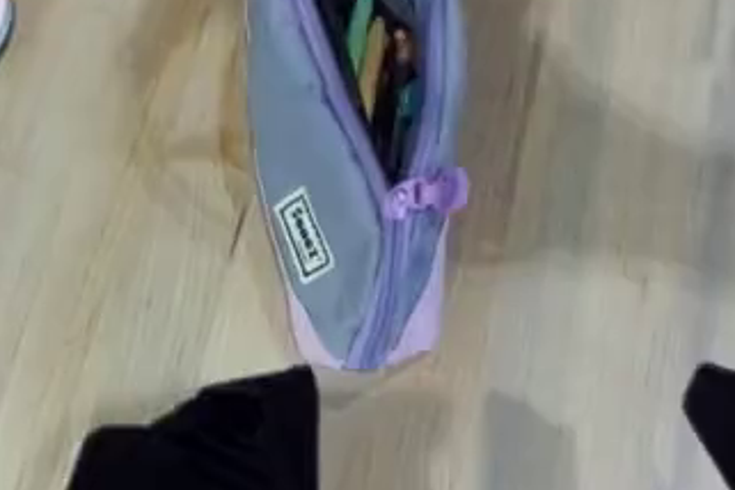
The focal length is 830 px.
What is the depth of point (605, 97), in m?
0.450
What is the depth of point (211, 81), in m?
0.448
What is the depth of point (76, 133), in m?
0.441
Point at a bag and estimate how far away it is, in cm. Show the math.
Position in the image: (344, 166)
Endpoints: (253, 140), (454, 140)
Size in pixels = 454 - 253 = 201 px
Physical size ≈ 9.2 cm
Depth = focal length * physical size / size in pixels = 830 * 9.2 / 201 = 38.0 cm
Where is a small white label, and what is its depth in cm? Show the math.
Position in the image: (303, 234)
Endpoints: (286, 194), (318, 275)
Size in pixels = sqrt((318 - 286)^2 + (275 - 194)^2) = 87 px
Physical size ≈ 4.0 cm
Depth = focal length * physical size / size in pixels = 830 * 4.0 / 87 = 38.2 cm
